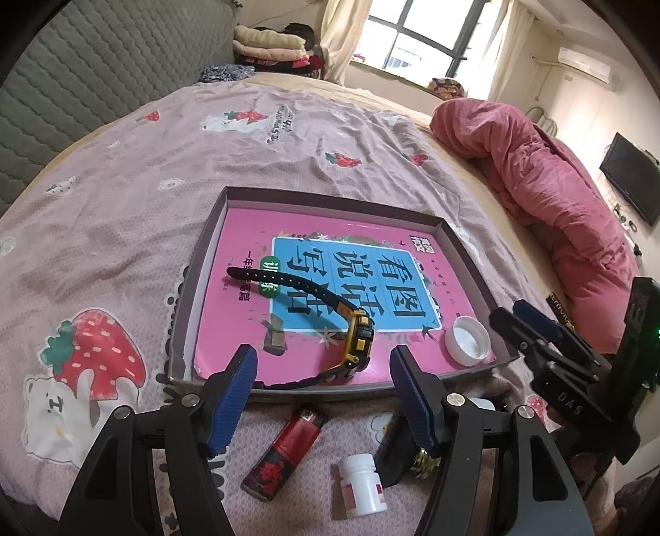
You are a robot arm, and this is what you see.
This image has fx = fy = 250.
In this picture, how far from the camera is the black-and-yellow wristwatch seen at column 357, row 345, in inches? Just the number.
6.4
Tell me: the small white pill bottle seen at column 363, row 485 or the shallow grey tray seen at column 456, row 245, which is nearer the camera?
small white pill bottle
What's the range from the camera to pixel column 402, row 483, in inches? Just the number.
5.8
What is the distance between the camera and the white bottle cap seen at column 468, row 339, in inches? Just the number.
9.1
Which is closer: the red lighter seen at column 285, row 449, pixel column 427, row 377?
pixel column 427, row 377
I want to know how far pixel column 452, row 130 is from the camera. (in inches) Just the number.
31.1
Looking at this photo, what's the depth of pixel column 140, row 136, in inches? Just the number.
13.6
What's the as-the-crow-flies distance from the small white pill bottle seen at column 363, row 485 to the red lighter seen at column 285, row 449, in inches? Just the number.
2.3
